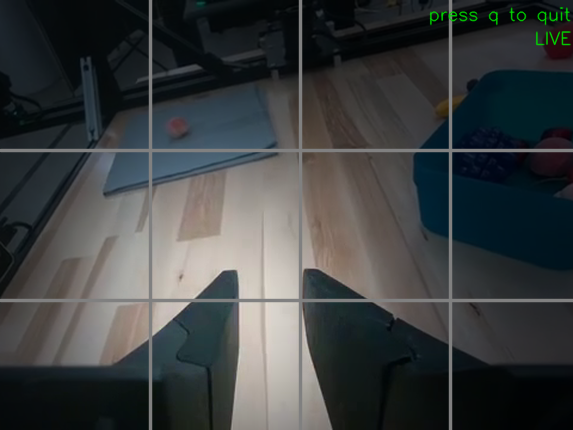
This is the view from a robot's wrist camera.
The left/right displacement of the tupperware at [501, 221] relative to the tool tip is 17.8 cm to the right.
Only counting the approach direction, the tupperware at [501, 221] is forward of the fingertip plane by 15.6 cm.
